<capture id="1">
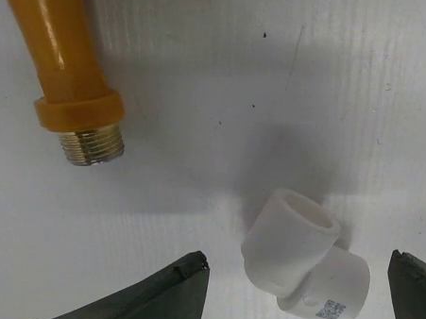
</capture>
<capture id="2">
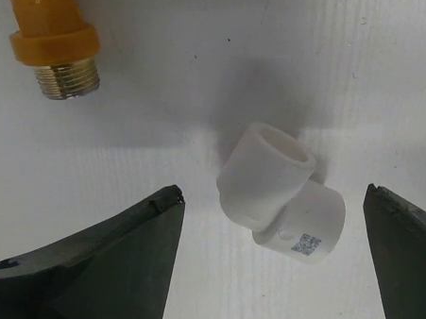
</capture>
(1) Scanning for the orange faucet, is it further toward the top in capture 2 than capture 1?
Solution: yes
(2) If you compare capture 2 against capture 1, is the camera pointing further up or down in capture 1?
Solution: up
